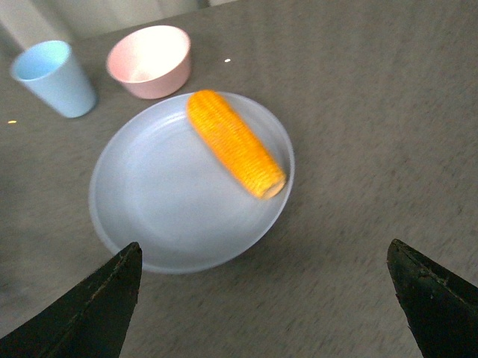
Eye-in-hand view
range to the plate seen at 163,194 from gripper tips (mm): 257
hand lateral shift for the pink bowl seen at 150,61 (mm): left by 147
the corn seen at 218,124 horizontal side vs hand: left
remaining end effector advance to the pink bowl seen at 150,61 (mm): 416
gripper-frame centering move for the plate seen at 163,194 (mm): left by 95 / down by 112
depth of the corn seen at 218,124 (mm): 320
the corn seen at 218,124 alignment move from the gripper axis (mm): left by 31 / down by 37
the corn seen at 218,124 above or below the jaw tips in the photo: above
